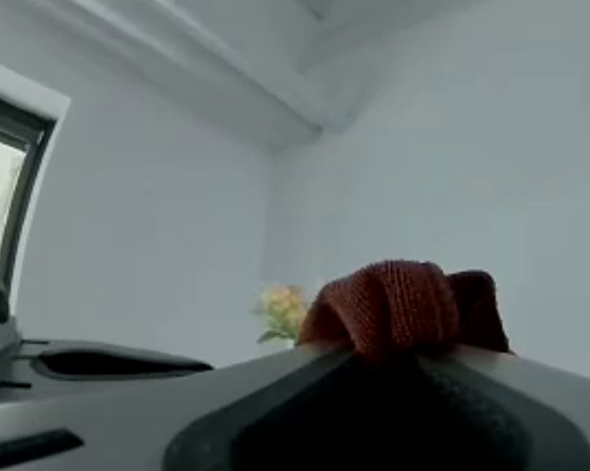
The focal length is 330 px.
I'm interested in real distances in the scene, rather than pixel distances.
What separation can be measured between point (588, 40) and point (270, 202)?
5.472ft

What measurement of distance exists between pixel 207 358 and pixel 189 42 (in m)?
1.284

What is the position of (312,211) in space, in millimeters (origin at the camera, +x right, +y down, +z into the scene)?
(81, -113, 1584)

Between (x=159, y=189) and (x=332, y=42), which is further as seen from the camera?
(x=332, y=42)

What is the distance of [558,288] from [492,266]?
0.738ft

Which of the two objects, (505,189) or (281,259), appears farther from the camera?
(281,259)

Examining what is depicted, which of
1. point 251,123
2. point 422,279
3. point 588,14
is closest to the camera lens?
point 422,279

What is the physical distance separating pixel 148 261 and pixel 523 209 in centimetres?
140.8

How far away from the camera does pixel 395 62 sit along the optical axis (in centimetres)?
139.8

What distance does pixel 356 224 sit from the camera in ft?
4.571

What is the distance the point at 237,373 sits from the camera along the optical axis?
9.3 centimetres

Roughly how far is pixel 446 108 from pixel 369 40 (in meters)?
0.711

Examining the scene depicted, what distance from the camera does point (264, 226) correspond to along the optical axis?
1779 mm

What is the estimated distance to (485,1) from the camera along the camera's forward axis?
1.101 metres

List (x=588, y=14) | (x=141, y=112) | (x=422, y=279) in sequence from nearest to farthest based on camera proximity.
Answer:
(x=422, y=279) < (x=588, y=14) < (x=141, y=112)

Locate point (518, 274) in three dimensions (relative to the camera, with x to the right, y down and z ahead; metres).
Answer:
(0.694, 0.151, 0.897)

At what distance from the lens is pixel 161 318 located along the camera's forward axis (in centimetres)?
135.5

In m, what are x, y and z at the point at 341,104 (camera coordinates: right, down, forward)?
(0.217, -0.670, 1.590)

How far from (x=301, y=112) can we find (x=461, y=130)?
75.0cm

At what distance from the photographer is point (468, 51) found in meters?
1.127

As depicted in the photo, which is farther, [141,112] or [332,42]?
[332,42]

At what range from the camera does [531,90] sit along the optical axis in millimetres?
918

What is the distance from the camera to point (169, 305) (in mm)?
1389
